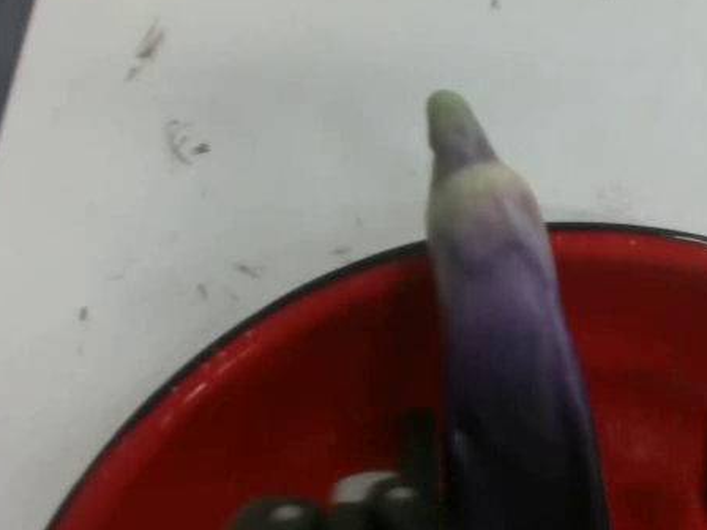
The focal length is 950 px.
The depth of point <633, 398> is 21.9 centimetres.
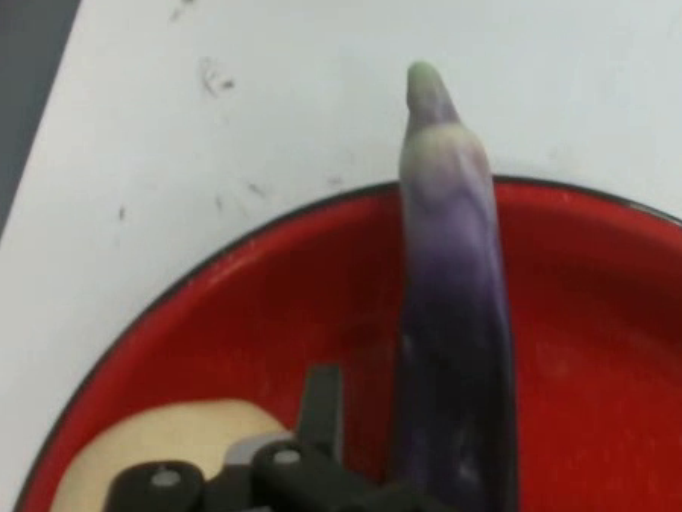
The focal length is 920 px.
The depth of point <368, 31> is 31.1 centimetres.
